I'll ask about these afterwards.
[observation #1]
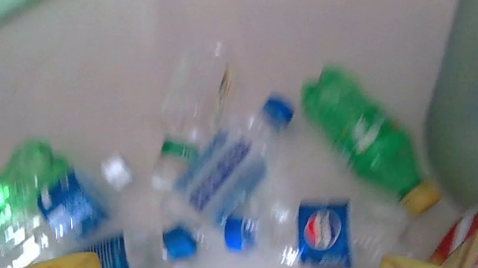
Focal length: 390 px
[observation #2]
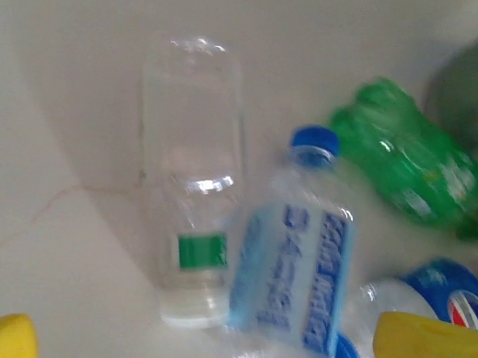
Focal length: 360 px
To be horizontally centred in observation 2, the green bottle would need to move left.
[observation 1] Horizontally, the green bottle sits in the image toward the right.
